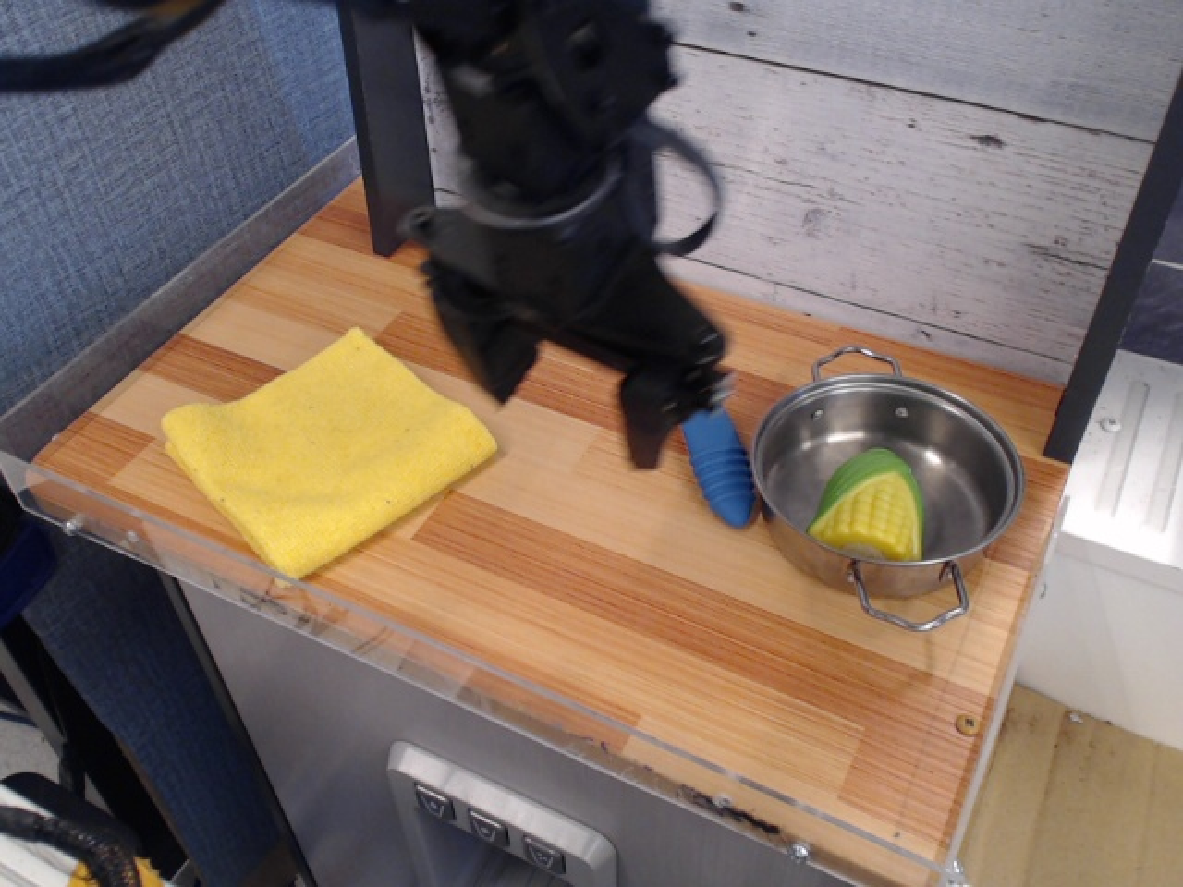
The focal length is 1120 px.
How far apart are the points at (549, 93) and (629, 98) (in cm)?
2.2
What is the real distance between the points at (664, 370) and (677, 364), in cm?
0.4
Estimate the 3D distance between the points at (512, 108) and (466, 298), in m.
0.098
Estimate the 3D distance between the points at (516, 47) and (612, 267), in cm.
7.7
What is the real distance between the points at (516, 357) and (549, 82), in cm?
14.6
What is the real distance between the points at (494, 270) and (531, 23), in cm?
9.6
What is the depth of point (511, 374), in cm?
37.1
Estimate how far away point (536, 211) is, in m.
0.264
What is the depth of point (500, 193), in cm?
26.9
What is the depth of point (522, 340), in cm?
36.8
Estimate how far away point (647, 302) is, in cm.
30.4
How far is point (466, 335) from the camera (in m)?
0.339
